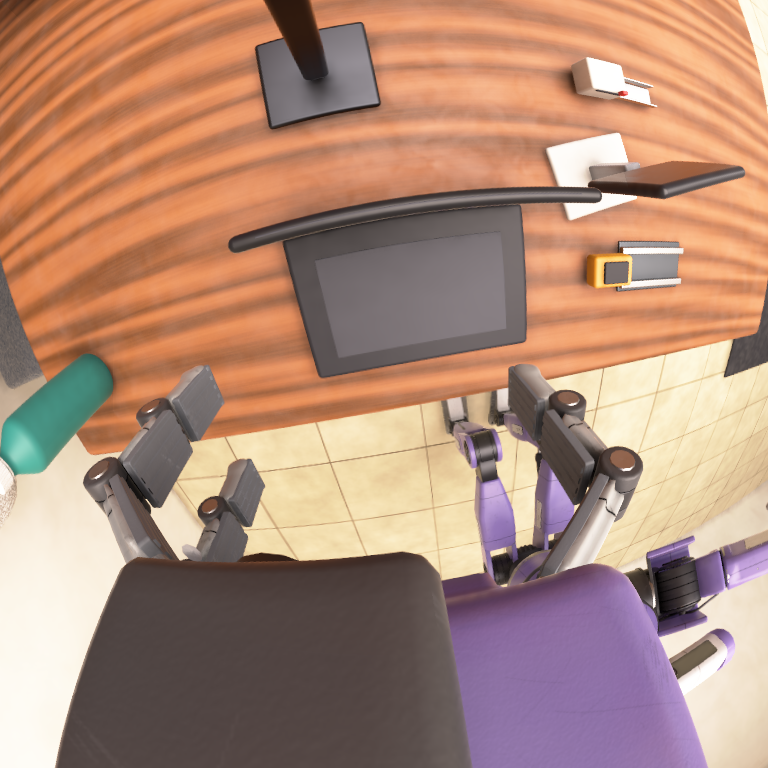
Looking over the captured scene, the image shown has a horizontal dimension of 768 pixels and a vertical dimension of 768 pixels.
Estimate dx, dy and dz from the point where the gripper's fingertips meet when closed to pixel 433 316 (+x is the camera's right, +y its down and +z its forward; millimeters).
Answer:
(62, -86, 220)

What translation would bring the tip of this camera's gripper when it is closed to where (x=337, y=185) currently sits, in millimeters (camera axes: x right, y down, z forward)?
(-41, -215, 158)

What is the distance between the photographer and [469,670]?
2.9cm

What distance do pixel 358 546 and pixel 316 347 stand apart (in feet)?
5.58

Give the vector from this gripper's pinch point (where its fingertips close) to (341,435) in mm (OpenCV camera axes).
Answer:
(-167, 199, 1237)

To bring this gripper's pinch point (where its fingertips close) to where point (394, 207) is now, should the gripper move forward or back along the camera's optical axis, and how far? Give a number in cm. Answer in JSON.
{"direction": "forward", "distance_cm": 3.3}

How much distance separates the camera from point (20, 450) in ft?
0.73

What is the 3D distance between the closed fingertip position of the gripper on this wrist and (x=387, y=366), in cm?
25.5

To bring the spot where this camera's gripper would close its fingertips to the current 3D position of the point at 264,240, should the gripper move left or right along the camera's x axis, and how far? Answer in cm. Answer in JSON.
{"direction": "left", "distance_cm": 6.7}

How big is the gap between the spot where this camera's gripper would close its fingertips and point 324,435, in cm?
127.1

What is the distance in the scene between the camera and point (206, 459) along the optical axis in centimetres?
142.6

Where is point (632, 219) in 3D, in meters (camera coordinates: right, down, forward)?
(0.323, -0.214, 0.331)

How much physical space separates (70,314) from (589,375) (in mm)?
1666

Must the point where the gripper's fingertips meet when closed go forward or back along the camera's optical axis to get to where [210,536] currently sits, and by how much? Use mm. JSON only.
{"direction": "back", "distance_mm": 34}

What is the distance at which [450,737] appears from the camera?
12 mm

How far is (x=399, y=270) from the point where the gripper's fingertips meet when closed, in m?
0.23

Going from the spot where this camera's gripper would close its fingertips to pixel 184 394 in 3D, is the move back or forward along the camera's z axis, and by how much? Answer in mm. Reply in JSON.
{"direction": "back", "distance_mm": 37}

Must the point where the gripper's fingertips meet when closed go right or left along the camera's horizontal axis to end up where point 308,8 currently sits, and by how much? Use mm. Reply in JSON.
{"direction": "left", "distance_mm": 40}

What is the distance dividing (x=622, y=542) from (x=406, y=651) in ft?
10.42

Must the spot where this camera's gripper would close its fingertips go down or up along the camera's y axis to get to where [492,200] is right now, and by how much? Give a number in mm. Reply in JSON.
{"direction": "up", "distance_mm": 126}
